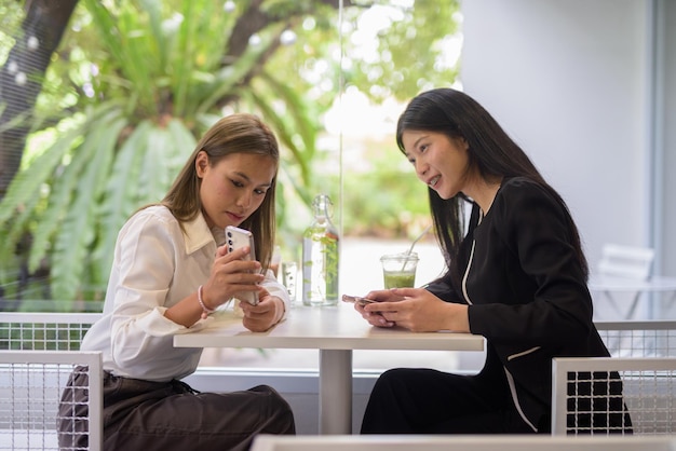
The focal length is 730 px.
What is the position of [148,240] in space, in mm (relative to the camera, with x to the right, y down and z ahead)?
(-430, 33, 1657)

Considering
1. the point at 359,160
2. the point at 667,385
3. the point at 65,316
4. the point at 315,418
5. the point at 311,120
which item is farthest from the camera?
the point at 311,120

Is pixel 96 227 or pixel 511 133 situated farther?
pixel 96 227

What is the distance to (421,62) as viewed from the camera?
3.10 metres

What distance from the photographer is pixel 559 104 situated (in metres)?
2.96

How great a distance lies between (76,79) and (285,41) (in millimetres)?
1092

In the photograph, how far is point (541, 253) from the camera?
1557mm

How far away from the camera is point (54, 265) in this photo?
3381 millimetres

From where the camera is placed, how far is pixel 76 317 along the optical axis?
2.13 m

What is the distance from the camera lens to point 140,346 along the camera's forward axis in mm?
1552

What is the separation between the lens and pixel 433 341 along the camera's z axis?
4.87 ft

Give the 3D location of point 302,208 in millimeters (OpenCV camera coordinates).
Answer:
(-187, -89, 3904)

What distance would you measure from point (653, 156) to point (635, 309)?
2.16 ft

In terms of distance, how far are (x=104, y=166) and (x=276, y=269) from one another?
1.65 m

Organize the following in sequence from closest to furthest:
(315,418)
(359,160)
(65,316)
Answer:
1. (65,316)
2. (315,418)
3. (359,160)

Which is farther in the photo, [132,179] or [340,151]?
[132,179]

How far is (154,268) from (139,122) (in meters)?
2.41

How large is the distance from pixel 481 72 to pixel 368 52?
465 millimetres

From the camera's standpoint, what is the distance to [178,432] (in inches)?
61.1

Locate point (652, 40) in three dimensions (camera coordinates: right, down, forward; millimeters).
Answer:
(1316, -774, 3057)

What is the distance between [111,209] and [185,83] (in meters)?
0.85

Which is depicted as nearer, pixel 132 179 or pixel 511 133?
pixel 511 133

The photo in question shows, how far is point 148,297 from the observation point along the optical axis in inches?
63.0
